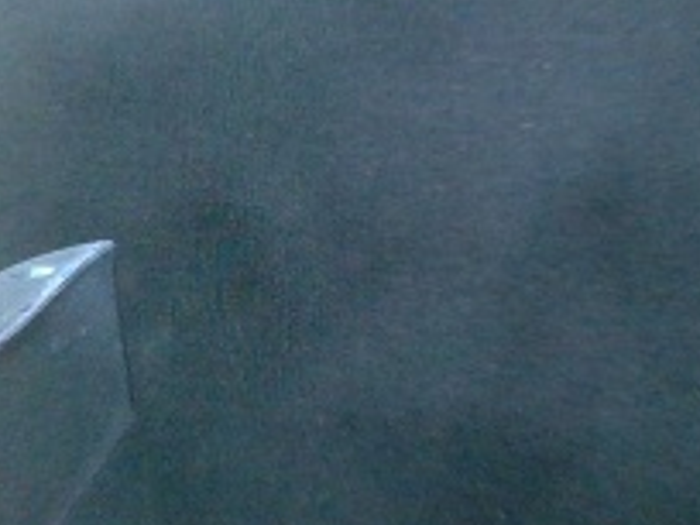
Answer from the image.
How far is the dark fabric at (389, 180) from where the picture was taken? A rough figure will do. Around 4 inches.
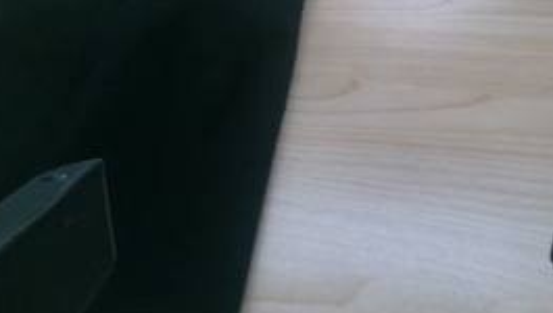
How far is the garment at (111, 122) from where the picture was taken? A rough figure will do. Around 8 inches.
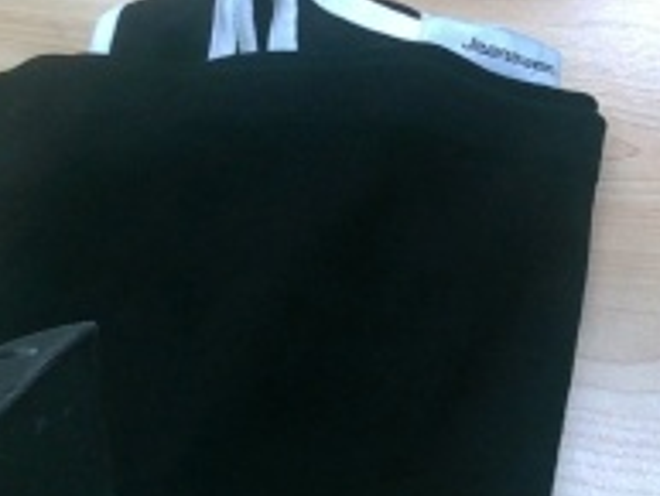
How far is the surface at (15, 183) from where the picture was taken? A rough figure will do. Around 9 inches.
